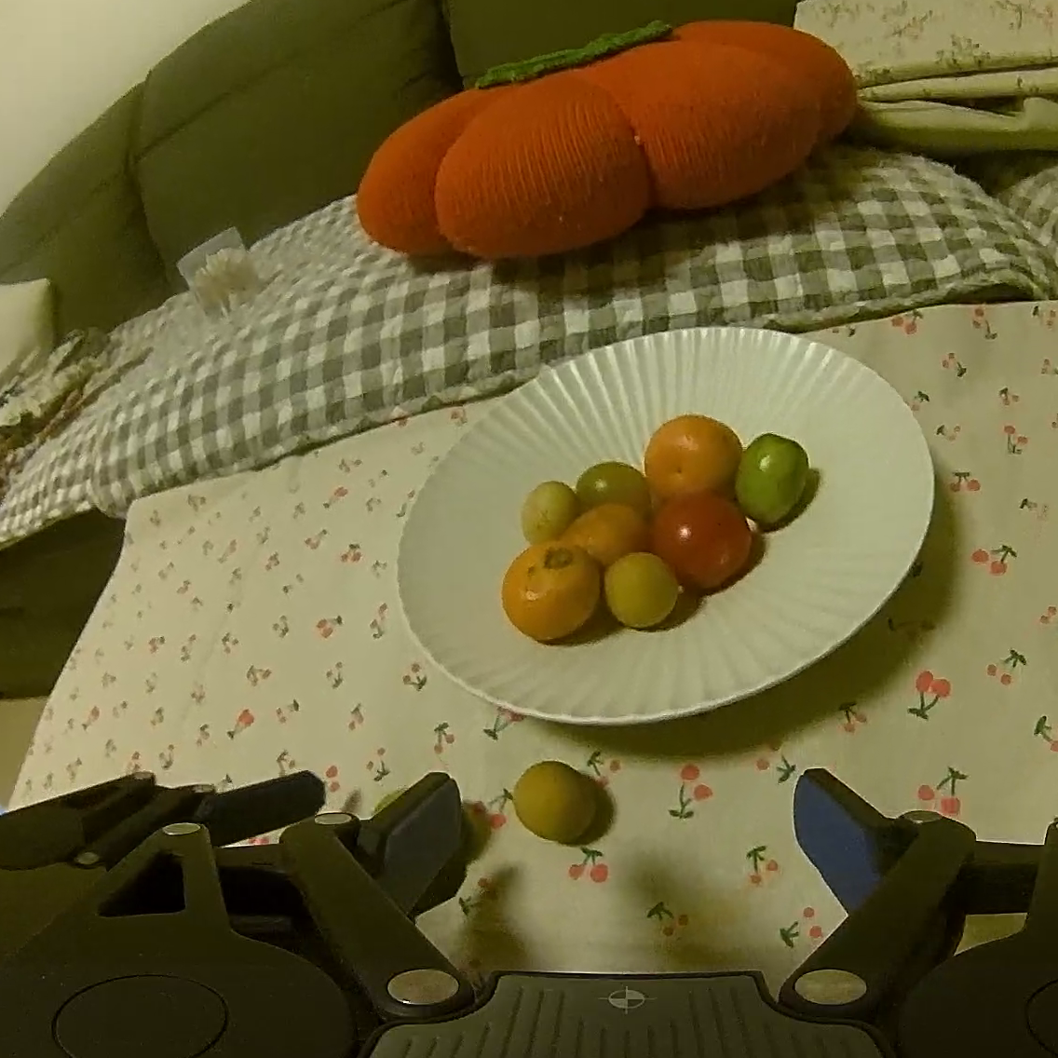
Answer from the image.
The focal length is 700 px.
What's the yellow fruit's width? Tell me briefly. Maybe 28 mm.
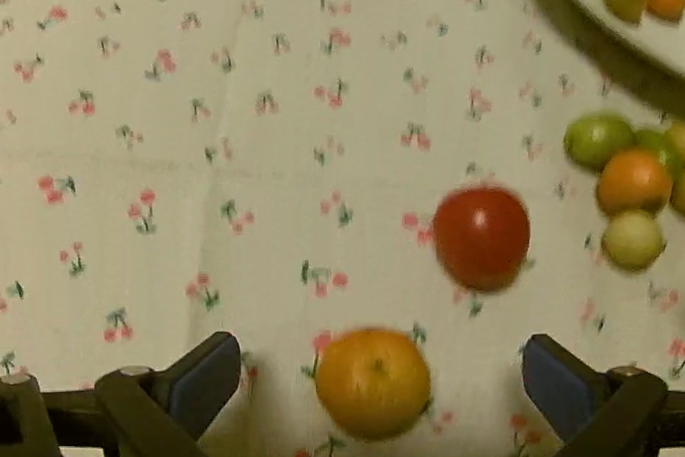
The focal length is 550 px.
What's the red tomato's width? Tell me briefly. Maybe 37 mm.
